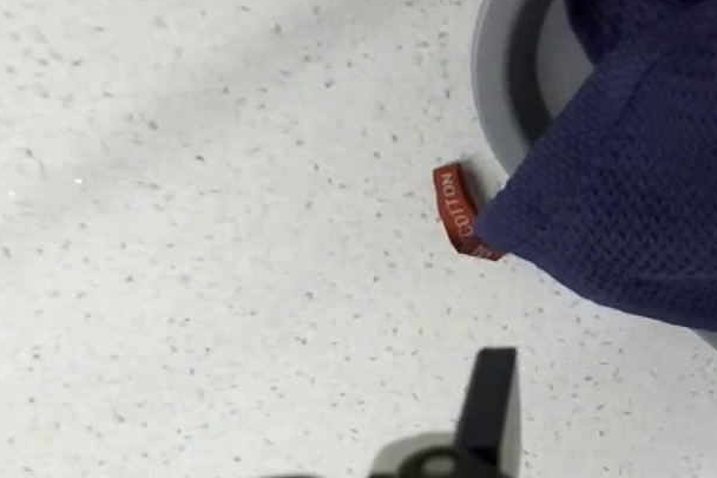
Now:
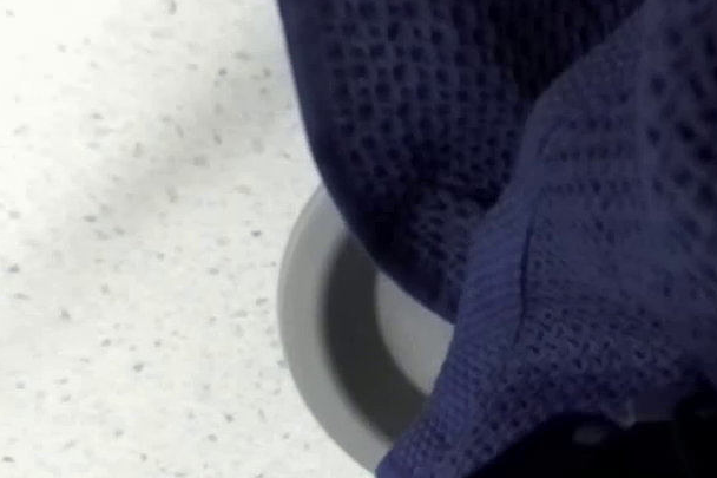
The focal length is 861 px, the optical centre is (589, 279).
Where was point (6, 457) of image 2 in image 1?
[198, 156]
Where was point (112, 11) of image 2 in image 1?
out of view
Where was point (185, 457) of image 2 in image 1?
[351, 170]
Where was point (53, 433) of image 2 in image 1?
[244, 137]
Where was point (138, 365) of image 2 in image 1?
[329, 82]
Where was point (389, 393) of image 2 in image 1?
[538, 122]
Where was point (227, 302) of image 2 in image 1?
[414, 33]
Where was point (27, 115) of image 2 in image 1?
out of view
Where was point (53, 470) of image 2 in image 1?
[236, 172]
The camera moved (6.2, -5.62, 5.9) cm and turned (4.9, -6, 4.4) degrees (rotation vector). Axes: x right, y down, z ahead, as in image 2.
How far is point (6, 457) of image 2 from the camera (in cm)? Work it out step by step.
Match in image 1: (198, 156)
Lens distortion: small
Without the rotation = (198, 156) rotated by (-4.9, 6, -4.4) degrees = (299, 259)
Parallax in x = 299 - 6 = 293 px
Pixels from centre = 299 - 589 = -290 px
Depth = (focal length * move right - pixels from centre * move ahead) / parallax = (861 * 6.2 - (-290) * 5.9) / 293 = (5338.2 - (-1711)) / 293 = 7049.2 / 293 = 24.1 cm
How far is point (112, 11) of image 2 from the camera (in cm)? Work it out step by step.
Match in image 1: out of view, so can't triangulate
Depth by eye: about 18.9 cm
